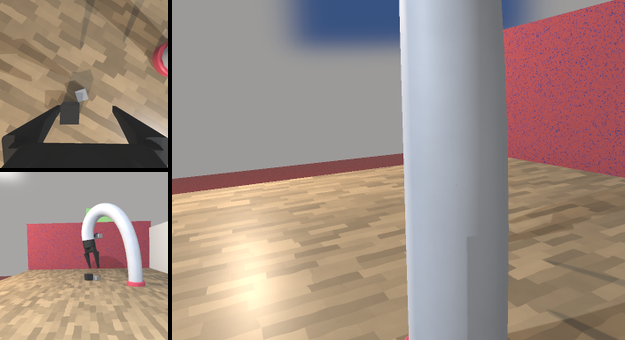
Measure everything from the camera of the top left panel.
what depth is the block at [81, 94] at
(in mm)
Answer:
219 mm
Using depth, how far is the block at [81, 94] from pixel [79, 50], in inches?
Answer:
4.3 in
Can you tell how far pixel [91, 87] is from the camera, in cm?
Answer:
24.6 cm
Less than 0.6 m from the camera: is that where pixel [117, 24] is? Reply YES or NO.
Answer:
YES
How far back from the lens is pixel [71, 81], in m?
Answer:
0.242 m
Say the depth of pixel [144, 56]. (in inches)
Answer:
10.0 in
